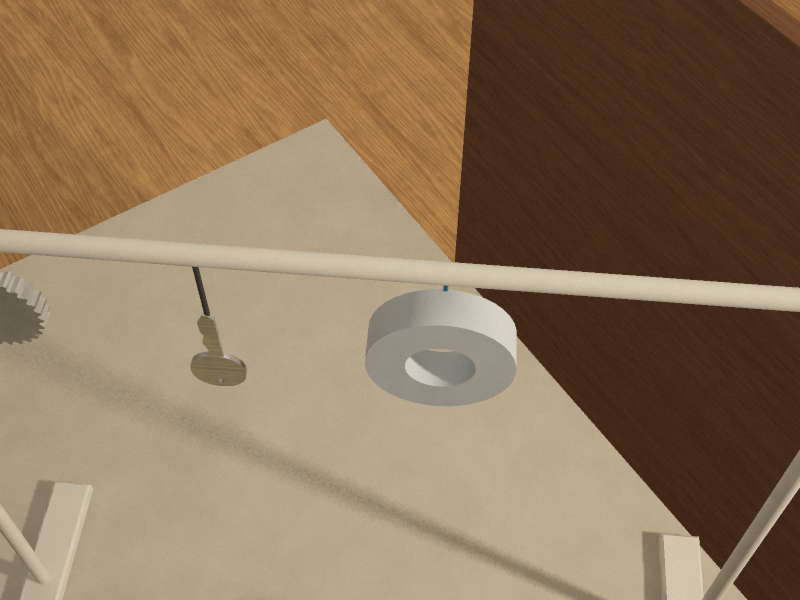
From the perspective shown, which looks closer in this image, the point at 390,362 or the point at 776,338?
the point at 390,362

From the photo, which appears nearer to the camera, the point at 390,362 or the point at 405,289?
the point at 390,362

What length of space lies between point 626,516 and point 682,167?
31.8 centimetres

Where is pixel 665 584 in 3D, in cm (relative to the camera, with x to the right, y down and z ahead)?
(20.1, 21.5, 81.1)

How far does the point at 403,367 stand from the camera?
484 mm

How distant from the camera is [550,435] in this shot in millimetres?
898

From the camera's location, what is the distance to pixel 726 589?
697 millimetres

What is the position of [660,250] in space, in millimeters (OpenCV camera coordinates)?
(256, -49, 1051)

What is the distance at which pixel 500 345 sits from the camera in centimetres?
46.4

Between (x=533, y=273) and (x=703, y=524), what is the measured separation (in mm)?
881

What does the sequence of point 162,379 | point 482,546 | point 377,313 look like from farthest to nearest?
point 162,379, point 482,546, point 377,313

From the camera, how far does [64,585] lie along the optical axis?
81.5 cm

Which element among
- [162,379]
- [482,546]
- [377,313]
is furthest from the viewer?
[162,379]

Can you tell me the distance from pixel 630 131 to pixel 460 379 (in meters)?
0.576

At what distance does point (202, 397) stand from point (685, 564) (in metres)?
0.417

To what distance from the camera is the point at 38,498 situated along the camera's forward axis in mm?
863

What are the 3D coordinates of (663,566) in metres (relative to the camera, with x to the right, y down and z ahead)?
(0.202, 0.204, 0.820)

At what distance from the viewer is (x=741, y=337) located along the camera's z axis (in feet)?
3.291

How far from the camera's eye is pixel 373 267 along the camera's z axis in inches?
17.83

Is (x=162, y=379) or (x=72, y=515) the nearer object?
(x=72, y=515)

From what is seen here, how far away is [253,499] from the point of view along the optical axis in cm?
86.3

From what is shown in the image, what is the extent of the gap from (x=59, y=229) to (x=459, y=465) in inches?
62.01

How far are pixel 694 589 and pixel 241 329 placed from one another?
43.8 centimetres
